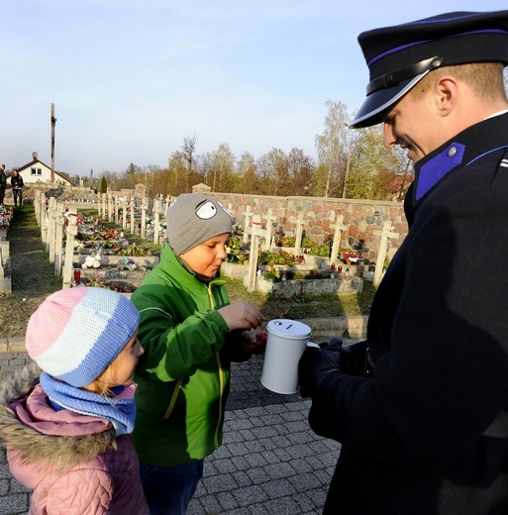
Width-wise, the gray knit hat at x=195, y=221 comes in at 0.2 m.
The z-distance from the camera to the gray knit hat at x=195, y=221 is 1.7 m.
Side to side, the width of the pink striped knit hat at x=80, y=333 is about 0.2 m.
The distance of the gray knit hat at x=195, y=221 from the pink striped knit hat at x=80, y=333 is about 0.5 m.
